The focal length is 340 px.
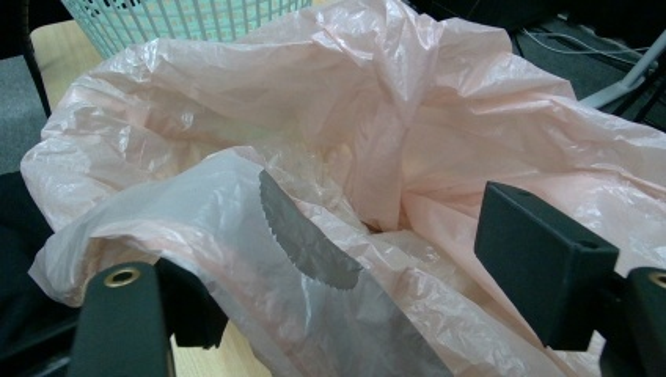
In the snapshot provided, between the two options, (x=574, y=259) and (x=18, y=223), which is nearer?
(x=574, y=259)

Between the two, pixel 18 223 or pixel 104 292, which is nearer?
pixel 104 292

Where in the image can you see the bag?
[377,134]

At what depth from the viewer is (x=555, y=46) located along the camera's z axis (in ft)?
5.708

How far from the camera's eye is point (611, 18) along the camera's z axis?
171.9cm

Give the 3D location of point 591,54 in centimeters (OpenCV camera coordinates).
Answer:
(130.5, -68.0, 169.8)

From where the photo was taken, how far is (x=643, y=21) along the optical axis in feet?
5.341

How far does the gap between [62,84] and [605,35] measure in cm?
231.9

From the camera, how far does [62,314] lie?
28.4cm

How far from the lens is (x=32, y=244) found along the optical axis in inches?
12.72

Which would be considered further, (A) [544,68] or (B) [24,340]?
(A) [544,68]

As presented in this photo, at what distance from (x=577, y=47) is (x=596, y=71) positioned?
0.210m

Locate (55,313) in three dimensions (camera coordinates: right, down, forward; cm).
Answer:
(-23.2, 10.4, 28.4)

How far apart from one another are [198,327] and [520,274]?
7.9 centimetres

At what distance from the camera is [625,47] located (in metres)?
1.710

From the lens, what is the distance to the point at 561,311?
72 millimetres

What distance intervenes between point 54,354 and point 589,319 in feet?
1.164

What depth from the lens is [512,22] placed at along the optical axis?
1.668m
